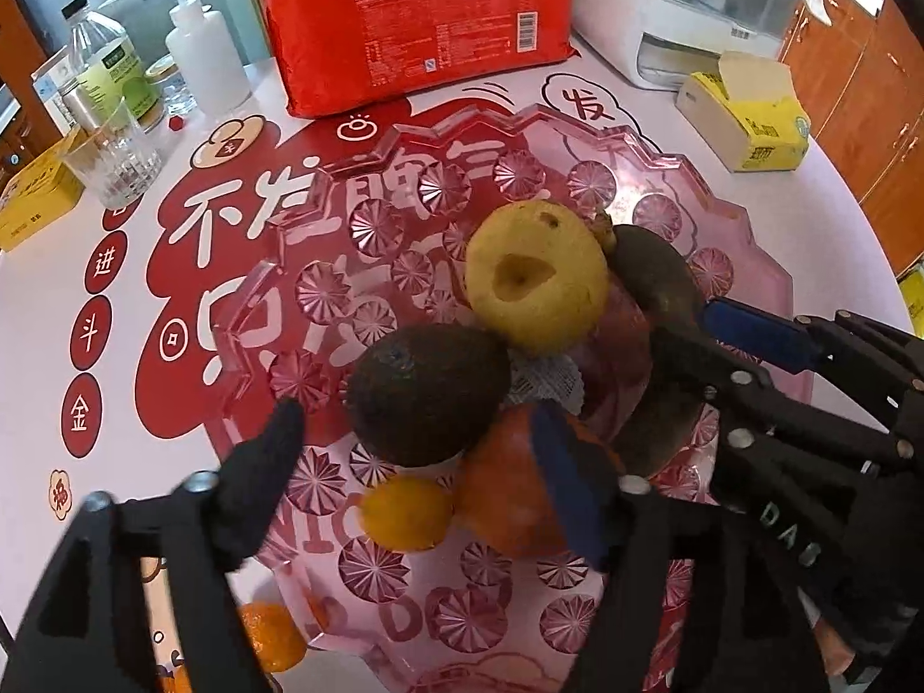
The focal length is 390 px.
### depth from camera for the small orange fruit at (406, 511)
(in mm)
127 millimeters

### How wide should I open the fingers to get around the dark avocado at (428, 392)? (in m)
0.065 meters

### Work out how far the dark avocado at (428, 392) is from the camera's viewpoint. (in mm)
136 millimeters

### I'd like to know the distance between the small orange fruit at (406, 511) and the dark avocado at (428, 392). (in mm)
45 millimeters

